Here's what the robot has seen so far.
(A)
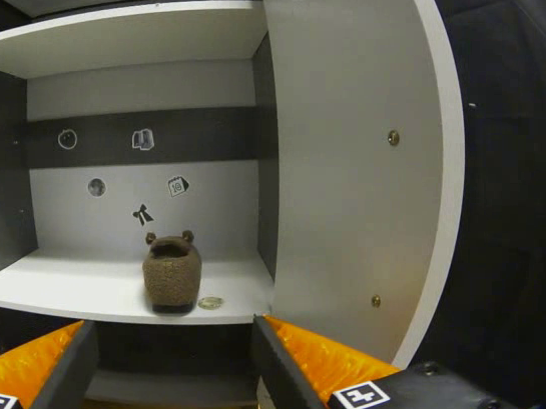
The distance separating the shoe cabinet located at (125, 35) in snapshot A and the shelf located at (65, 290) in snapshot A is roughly 47 centimeters.
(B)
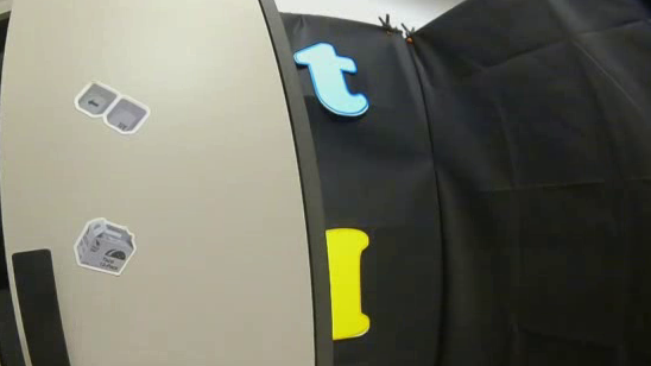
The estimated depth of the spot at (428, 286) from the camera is 108 centimeters.
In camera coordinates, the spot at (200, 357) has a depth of 28 centimeters.
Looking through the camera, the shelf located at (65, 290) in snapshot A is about 42 centimeters away.
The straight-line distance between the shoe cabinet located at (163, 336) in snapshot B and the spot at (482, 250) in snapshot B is 92 centimeters.
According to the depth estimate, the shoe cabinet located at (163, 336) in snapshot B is 27 centimeters from the camera.
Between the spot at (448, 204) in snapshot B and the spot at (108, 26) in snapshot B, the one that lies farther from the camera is the spot at (448, 204) in snapshot B.
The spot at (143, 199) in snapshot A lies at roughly 62 centimeters from the camera.
